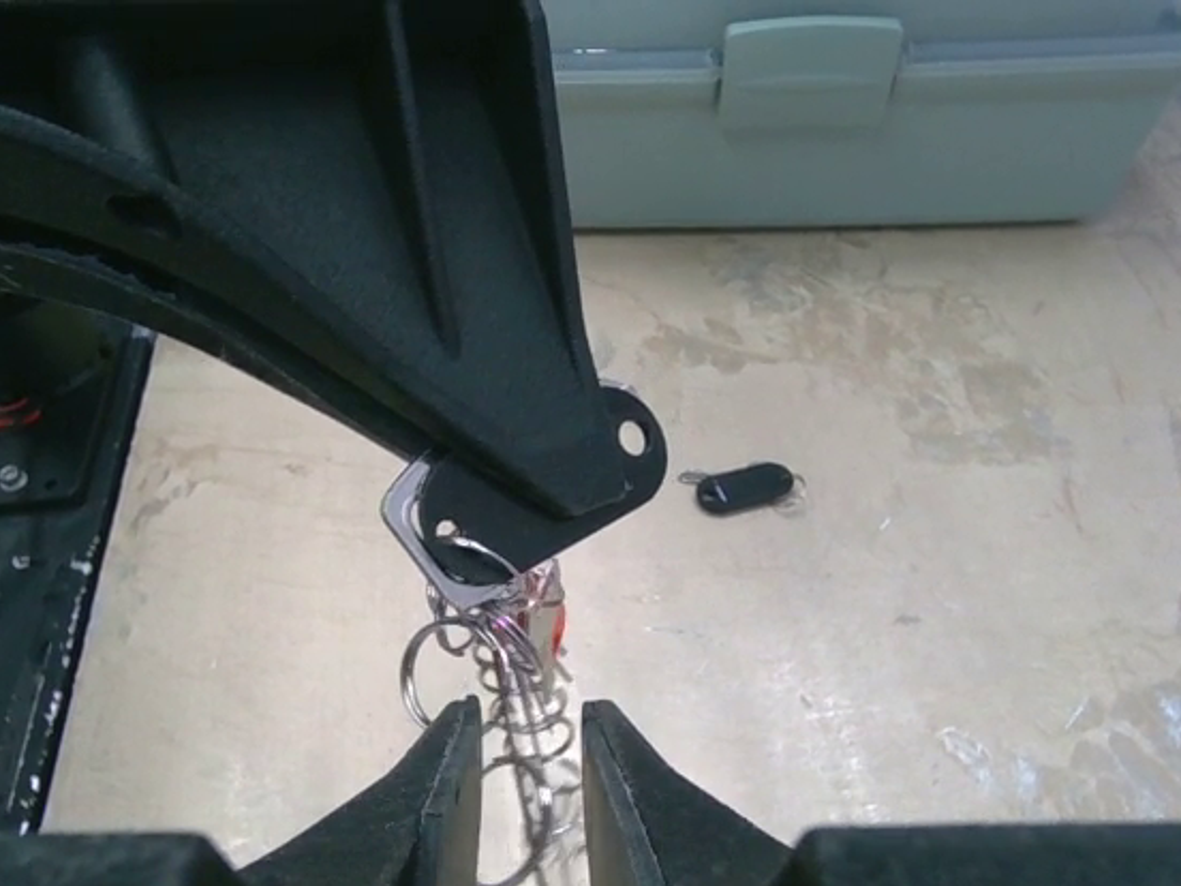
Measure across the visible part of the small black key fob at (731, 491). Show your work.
True size ≈ 4.8 cm
Edges: (699, 499), (792, 477)
Apparent size = √((792 - 699)² + (499 - 477)²) = 96 px
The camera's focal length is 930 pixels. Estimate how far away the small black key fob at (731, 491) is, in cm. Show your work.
Depth = focal length × true size / apparent size = 930 × 4.8 / 96 = 46.5 cm
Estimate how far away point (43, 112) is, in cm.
11.3
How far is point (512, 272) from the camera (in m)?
0.144
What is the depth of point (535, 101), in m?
0.137
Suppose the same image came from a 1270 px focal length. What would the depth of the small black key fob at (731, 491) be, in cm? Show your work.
Depth = focal length × true size / apparent size = 1270 × 4.8 / 96 = 63.5 cm
